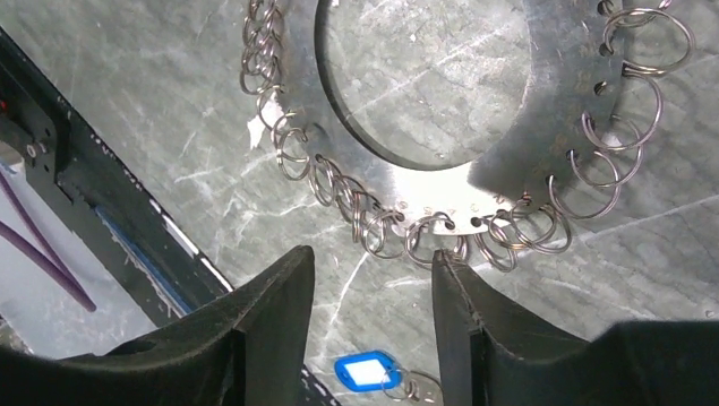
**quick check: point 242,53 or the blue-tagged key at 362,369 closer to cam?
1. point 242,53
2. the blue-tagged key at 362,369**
1

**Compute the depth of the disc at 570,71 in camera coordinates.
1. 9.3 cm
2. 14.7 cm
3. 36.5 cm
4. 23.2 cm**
2

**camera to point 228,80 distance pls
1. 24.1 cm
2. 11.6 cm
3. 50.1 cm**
1

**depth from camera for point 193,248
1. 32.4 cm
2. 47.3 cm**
1

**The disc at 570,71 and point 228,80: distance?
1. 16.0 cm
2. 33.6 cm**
1

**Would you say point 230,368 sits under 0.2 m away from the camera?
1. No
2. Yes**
2

